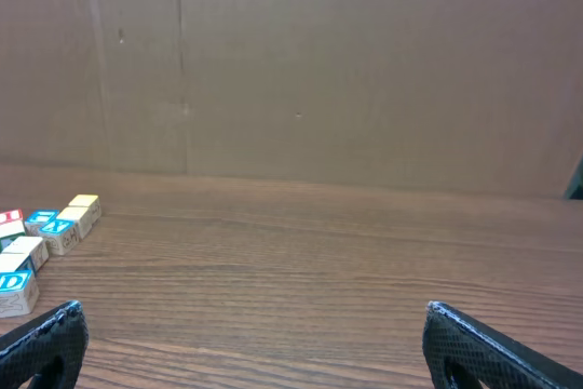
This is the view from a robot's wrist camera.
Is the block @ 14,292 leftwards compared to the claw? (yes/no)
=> Yes
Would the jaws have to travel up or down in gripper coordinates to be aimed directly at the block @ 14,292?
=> Down
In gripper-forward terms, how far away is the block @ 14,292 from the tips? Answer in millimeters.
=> ~178 millimeters
